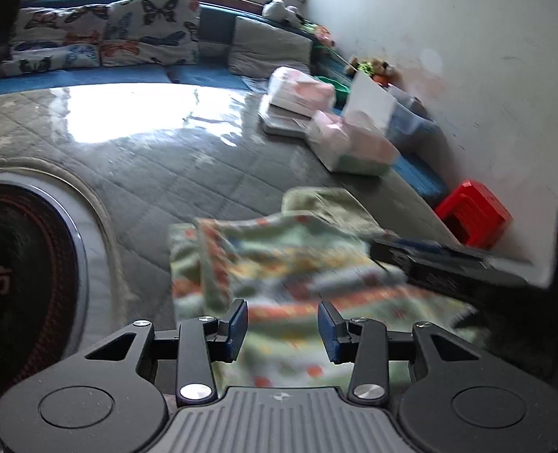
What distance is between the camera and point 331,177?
0.392 metres

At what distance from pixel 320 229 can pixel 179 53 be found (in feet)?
5.454

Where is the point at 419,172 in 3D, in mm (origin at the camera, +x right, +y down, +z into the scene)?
(752, -296, 1453)

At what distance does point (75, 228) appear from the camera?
0.195m

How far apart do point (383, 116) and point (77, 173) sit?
1.416 feet

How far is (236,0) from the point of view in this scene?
171.9cm

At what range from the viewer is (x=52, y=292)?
156 millimetres

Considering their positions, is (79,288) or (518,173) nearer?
(79,288)

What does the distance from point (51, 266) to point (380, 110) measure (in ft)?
1.534

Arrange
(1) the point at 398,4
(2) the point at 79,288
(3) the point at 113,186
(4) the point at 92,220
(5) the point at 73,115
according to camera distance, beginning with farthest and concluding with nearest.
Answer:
(1) the point at 398,4 → (5) the point at 73,115 → (3) the point at 113,186 → (4) the point at 92,220 → (2) the point at 79,288

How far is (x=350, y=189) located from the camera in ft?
1.270

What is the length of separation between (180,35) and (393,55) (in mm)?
1400

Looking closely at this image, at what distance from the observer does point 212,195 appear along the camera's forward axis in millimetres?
278

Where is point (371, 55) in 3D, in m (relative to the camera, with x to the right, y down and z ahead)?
(0.679, -1.275, 1.855)

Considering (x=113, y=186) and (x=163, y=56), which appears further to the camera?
(x=163, y=56)

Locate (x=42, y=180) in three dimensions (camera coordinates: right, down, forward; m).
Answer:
(-0.222, -0.045, 0.210)

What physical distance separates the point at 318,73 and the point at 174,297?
7.247 feet

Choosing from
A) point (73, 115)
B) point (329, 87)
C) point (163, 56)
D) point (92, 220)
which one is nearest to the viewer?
point (92, 220)

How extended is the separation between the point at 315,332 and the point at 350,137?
0.903 ft

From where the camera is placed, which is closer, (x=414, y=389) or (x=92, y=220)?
(x=414, y=389)

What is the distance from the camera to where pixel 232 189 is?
297 millimetres

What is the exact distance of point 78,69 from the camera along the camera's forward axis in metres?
1.055

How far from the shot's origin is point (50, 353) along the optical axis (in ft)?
0.420
